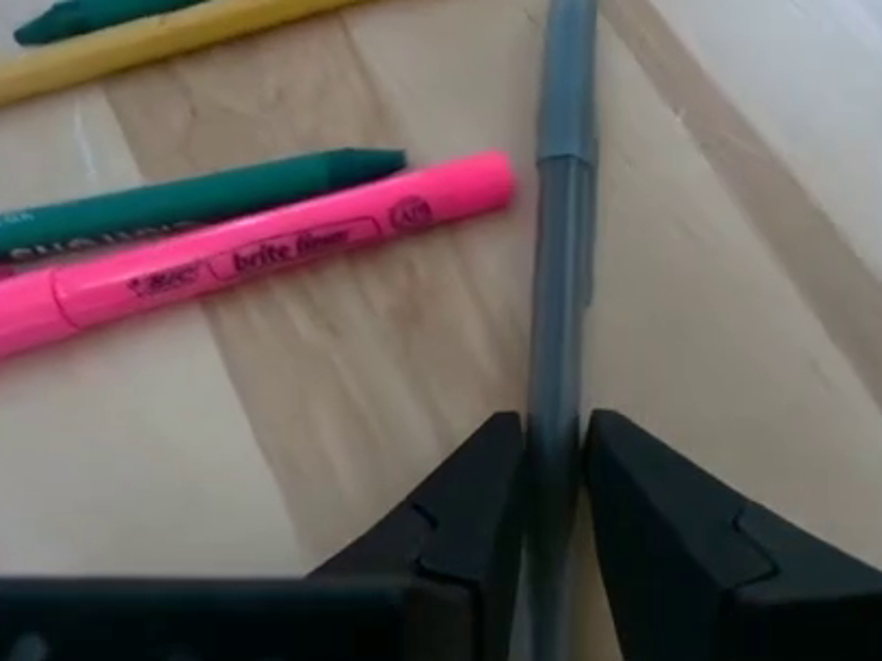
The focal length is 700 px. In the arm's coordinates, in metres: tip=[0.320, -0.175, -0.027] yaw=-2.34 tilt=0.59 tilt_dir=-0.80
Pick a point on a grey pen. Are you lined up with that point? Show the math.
Grey pen: at (558, 234)
Going straight down, the gripper lands at: (562, 449)
Error right in the image ≈ -0.003 m
Error up in the image ≈ 0.026 m
Image right, in the arm's axes = (cos(yaw), sin(yaw)) = (cos(-2.34), sin(-2.34)) = (-0.696, -0.718)
Image up, in the arm's axes = (-sin(yaw), cos(yaw)) = (0.718, -0.696)
Move = error right × image right + error up × image up = -0.003 × (-0.696, -0.718) + 0.026 × (0.718, -0.696) = (0.021, -0.016) m
Goal = tip + move = (0.320, -0.175) + (0.021, -0.016) = (0.341, -0.191) m
Distance to move = √(0.021² + (-0.016)²) = 0.026 m
Lined up (within 0.02 m)? 0.026 ≥ 0.02, so no
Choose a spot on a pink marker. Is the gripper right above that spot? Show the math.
Pink marker: at (191, 277)
Going straight down, the gripper lands at: (562, 449)
Error right in the image ≈ -0.051 m
Error up in the image ≈ 0.021 m
Image right, in the arm's axes = (cos(yaw), sin(yaw)) = (cos(-2.34), sin(-2.34)) = (-0.696, -0.718)
Image up, in the arm's axes = (-sin(yaw), cos(yaw)) = (0.718, -0.696)
Move = error right × image right + error up × image up = -0.051 × (-0.696, -0.718) + 0.021 × (0.718, -0.696) = (0.051, 0.022) m
Goal = tip + move = (0.320, -0.175) + (0.051, 0.022) = (0.371, -0.153) m
Distance to move = √(0.051² + 0.022²) = 0.056 m
Lined up (within 0.02 m)? 0.056 ≥ 0.02, so no
